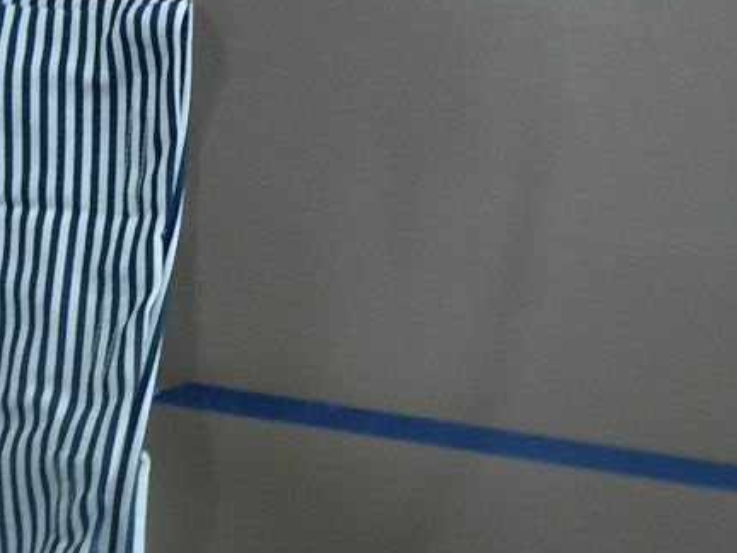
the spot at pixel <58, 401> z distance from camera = 27.5 cm.
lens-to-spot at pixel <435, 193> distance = 28.9 cm.
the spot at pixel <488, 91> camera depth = 29.0 cm.
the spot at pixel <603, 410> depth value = 29.3 cm.
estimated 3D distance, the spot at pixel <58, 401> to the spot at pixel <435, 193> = 15.5 cm.
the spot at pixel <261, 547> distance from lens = 28.9 cm.
